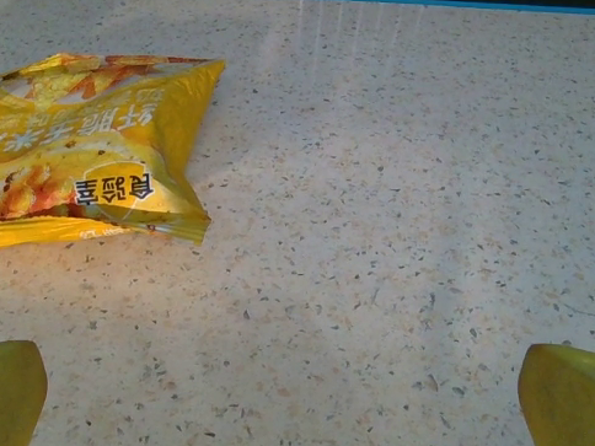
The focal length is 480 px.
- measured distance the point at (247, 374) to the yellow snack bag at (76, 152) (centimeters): 11.3
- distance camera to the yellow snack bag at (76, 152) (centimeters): 19.3
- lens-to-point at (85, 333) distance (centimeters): 18.4
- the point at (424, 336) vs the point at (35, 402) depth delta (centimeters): 10.2
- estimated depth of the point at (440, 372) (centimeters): 18.4
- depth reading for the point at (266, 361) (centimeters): 18.2
